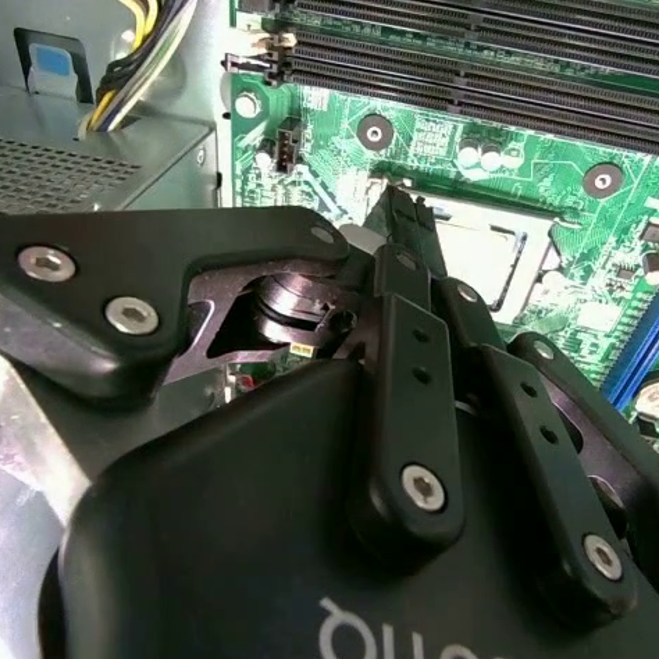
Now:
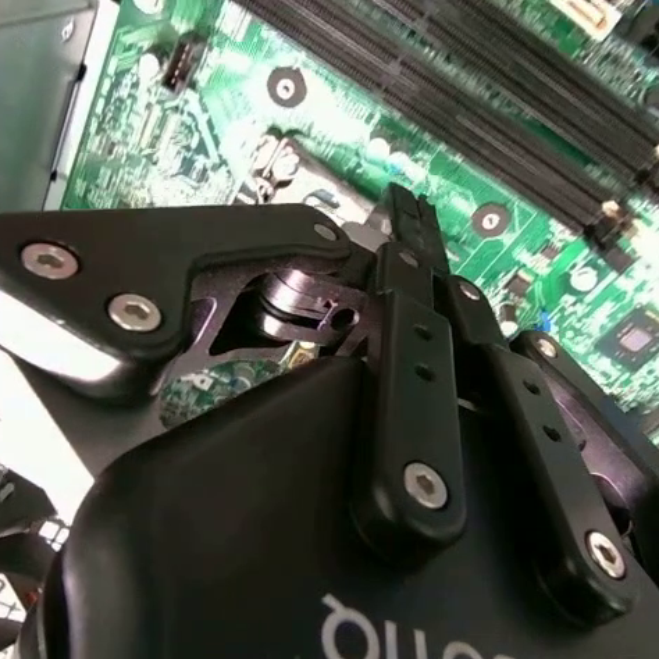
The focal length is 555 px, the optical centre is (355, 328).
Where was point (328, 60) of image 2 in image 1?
[400, 98]
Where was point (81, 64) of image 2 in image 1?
[217, 173]
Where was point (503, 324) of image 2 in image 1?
[648, 277]
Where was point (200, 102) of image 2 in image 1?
[310, 170]
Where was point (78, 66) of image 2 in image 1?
[215, 175]
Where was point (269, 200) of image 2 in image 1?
hidden
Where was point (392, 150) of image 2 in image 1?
[484, 151]
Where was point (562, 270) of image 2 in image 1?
out of view
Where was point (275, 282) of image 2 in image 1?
moved
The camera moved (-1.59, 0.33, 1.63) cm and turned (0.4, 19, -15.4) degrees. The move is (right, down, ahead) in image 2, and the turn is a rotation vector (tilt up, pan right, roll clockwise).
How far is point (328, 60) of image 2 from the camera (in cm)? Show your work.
In image 1: (400, 98)
Lens distortion: small
With the camera's turn undone = (400, 98) rotated by (-0.4, -19, 15.4) degrees = (276, 96)
Parallax in x = 276 - 328 = -52 px
Pixels from centre = 276 - 355 = -79 px
Depth = (focal length * move right - pixels from centre * move ahead) / parallax = (555 * (-1.59) - (-79) * 1.63) / (-52) = (-882.45 - (-128.77)) / (-52) = -753.68 / (-52) = 14.5 cm
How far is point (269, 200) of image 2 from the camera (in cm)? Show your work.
In image 1: hidden, so can't triangulate
Estimated depth: about 17.7 cm
